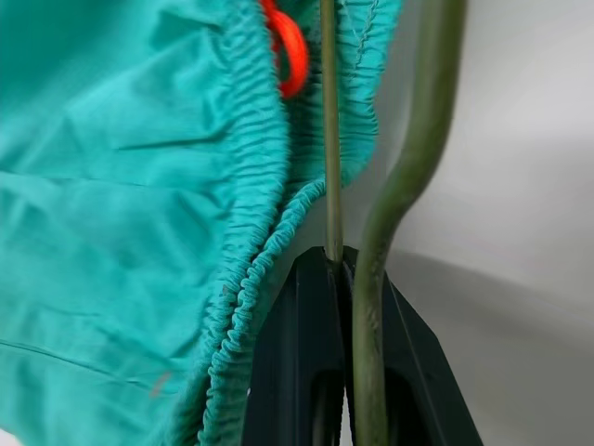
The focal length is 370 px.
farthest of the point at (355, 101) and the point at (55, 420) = point at (55, 420)
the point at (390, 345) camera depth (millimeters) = 63
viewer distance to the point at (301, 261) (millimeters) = 75
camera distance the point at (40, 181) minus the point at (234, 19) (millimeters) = 39
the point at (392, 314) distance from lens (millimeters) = 67
